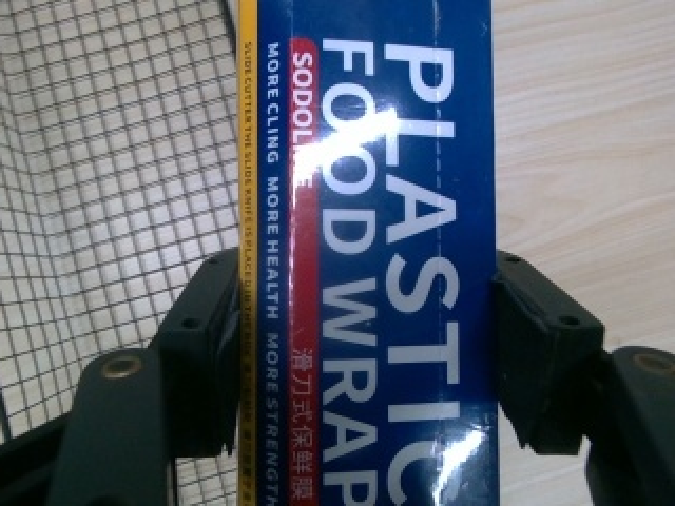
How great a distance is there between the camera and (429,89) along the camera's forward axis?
8.6 centimetres

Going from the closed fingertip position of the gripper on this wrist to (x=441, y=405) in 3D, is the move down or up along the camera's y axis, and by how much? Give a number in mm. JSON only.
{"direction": "down", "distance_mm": 20}

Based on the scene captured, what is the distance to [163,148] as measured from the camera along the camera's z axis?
279mm

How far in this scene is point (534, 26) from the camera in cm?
29.5

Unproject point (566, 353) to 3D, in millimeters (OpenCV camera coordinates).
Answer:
(33, 14, 67)

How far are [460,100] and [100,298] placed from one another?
25.6 centimetres

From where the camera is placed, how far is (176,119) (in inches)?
11.03

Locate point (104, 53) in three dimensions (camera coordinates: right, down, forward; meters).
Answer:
(-0.146, -0.125, 0.279)

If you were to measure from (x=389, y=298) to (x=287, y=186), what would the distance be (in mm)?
26

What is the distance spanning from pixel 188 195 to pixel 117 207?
45 millimetres

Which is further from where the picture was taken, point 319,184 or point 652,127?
point 652,127

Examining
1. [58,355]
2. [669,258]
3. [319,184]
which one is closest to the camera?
[319,184]

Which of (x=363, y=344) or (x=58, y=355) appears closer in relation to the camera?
(x=363, y=344)

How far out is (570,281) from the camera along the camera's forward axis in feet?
0.95

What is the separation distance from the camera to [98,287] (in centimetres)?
27.2

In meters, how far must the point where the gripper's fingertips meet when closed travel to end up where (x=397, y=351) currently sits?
0.03

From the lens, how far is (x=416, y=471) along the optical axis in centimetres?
8.2

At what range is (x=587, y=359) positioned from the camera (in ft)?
0.22

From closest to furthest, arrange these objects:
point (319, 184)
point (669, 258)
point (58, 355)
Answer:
point (319, 184), point (58, 355), point (669, 258)

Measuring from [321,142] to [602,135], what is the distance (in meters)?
0.28

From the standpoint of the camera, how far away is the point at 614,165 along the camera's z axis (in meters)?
0.29

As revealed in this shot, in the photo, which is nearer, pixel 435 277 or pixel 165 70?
pixel 435 277

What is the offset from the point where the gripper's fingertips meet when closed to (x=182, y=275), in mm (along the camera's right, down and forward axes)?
(-100, 6, 163)

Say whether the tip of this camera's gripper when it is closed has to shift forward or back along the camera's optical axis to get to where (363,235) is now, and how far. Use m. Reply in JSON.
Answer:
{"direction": "back", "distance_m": 0.033}

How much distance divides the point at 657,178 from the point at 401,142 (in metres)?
0.28

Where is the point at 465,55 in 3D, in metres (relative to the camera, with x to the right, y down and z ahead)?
(0.024, -0.037, 0.087)
